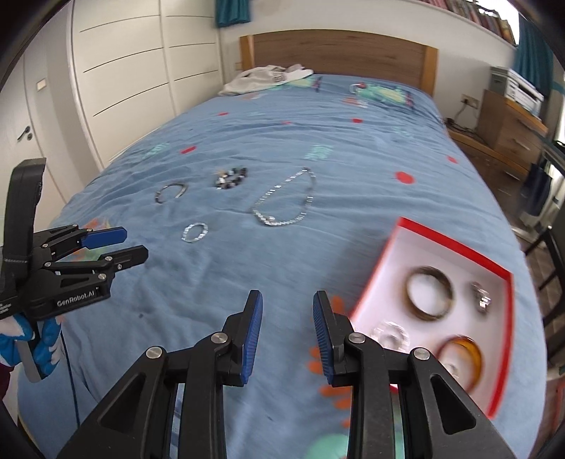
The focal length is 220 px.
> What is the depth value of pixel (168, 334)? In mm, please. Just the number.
206
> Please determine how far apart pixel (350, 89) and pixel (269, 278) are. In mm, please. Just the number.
1239
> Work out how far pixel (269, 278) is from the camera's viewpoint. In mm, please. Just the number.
249
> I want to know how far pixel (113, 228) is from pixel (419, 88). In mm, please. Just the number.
1820
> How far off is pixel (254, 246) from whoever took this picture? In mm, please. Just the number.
282
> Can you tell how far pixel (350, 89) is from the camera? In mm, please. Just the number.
991
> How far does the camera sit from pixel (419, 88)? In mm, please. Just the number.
1070
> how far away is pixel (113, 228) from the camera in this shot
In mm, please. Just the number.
186
